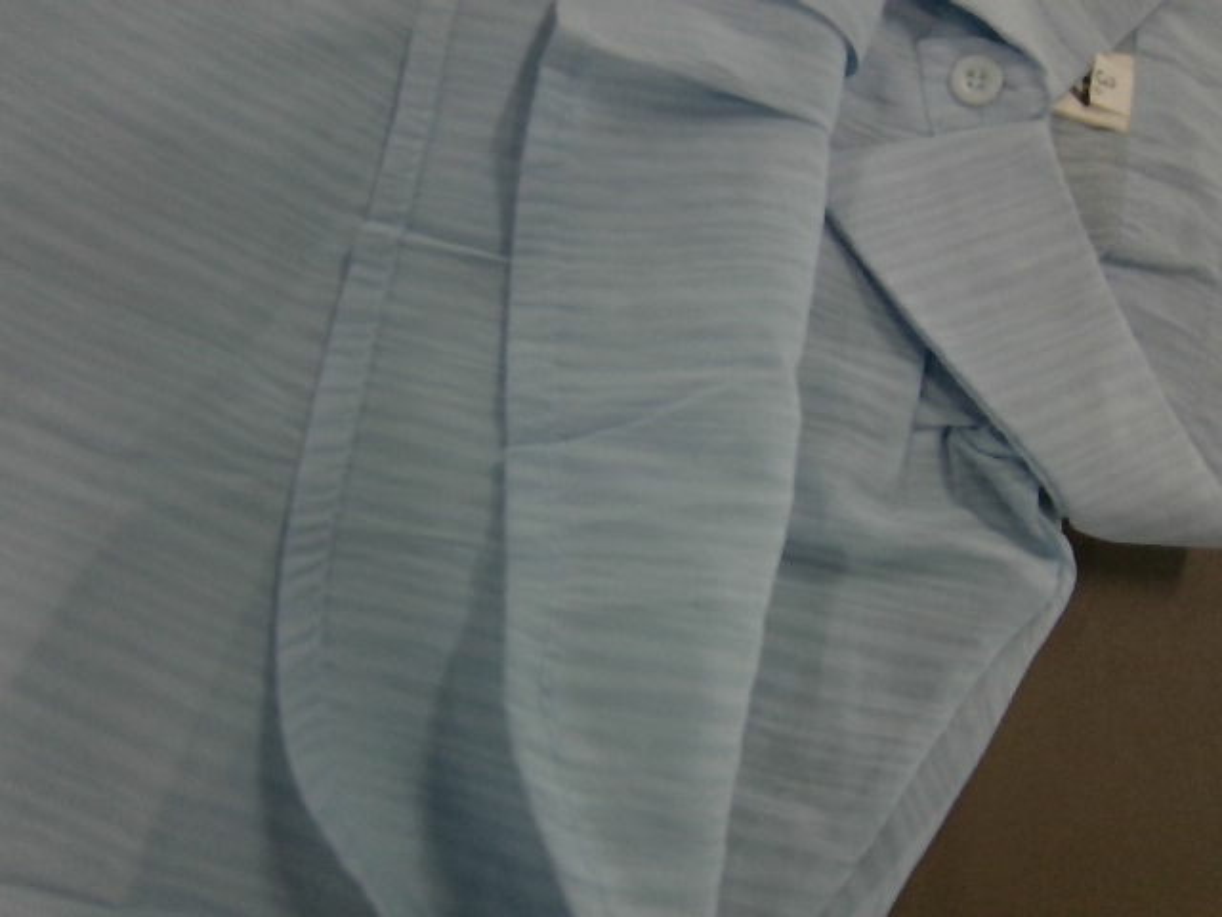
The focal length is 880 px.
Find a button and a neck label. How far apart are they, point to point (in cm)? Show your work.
Button: pixel (976, 77), depth ≈ 21.1 cm
Neck label: pixel (1095, 88), depth ≈ 22.2 cm
Difference across the image ≈ 3.4 cm
Depth difference = 22.2 − 21.1 = 1.1 cm
Straight-line distance = √(difference across the image² + depth difference²) = √(3.4² + 1.1²) = 3.6 cm
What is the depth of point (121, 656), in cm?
14.5
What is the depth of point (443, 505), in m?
0.162
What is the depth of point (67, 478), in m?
0.150
